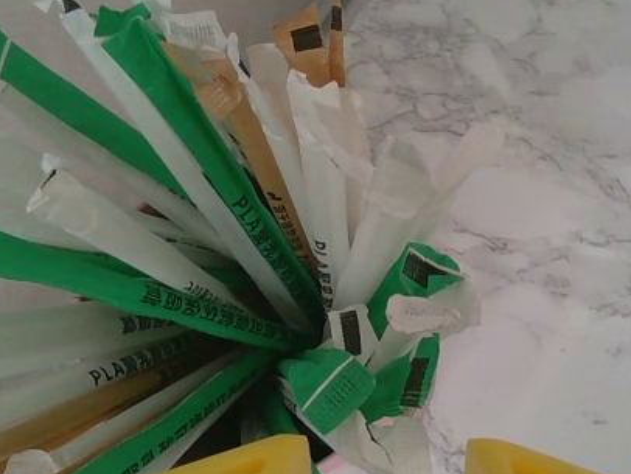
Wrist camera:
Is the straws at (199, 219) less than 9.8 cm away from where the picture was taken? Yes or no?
no
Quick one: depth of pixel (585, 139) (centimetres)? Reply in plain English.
About 33.6 cm from the camera.
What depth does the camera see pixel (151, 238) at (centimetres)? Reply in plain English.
I'd estimate 16.6 cm.
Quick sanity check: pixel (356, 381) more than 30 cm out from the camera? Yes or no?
no
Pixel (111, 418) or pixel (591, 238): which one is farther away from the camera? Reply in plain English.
My answer is pixel (591, 238).
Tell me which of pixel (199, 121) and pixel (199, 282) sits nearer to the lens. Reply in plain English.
The nearer one is pixel (199, 121).
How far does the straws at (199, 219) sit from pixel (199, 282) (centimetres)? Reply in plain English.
It comes to 2.7 cm.
